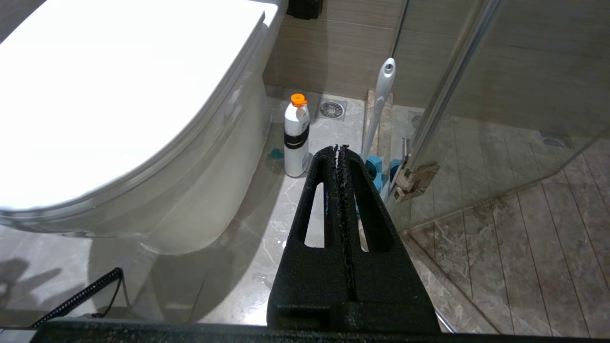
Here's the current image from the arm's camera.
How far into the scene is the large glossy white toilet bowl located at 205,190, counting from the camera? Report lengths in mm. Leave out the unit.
594
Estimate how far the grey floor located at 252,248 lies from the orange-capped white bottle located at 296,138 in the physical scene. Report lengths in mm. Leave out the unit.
283
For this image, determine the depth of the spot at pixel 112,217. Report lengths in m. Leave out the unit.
0.387
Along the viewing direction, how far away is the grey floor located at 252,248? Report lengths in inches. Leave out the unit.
28.8
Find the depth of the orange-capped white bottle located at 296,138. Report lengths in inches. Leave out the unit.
29.2
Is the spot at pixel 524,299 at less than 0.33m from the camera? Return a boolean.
false
